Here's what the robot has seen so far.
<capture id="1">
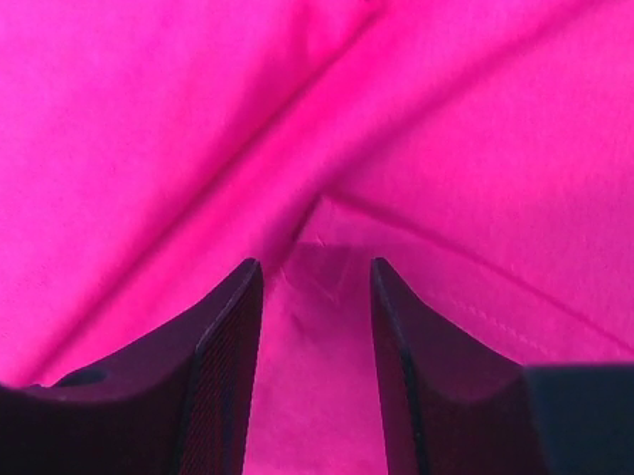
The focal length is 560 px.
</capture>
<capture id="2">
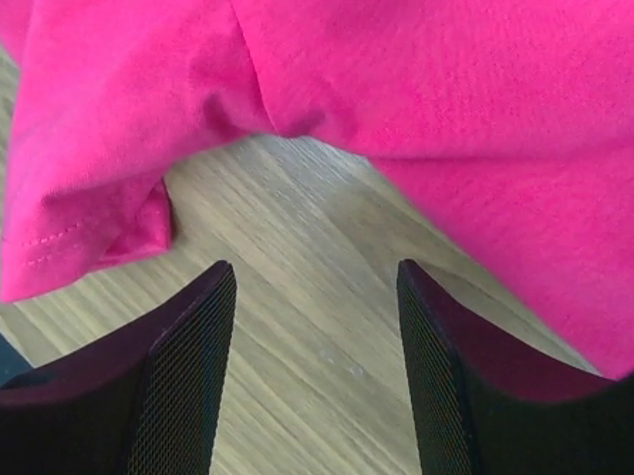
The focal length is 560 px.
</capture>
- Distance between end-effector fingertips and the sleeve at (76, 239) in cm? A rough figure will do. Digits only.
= 8
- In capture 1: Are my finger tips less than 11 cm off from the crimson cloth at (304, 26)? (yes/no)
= yes
